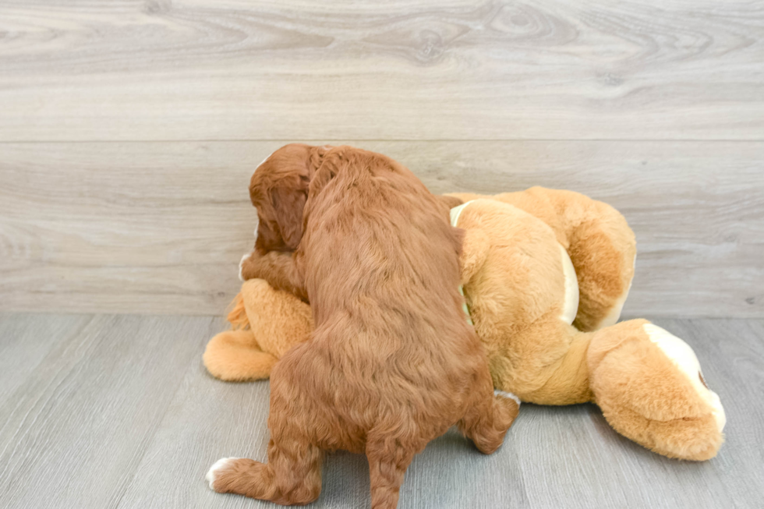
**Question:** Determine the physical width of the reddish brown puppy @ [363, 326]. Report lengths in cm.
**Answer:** Somewhere near 17.2 centimeters.

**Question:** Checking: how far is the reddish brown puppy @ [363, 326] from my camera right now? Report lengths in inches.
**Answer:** Around 21.4 inches.

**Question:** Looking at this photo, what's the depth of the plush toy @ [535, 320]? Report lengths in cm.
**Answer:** Looks like 63.2 centimeters.

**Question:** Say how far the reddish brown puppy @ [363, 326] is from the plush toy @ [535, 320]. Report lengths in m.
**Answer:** Approximately 0.173 meters.

